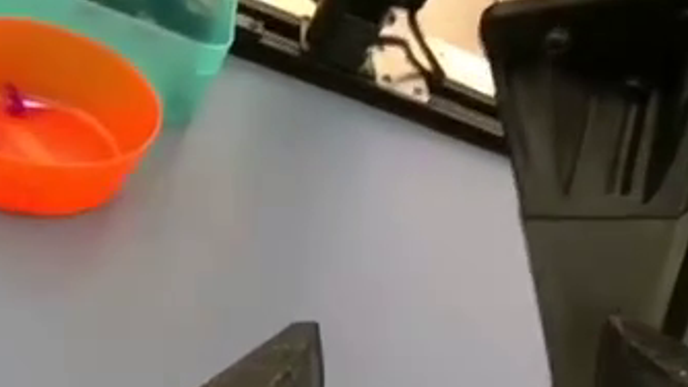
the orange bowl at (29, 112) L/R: Left
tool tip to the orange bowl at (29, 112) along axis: 11.1 in
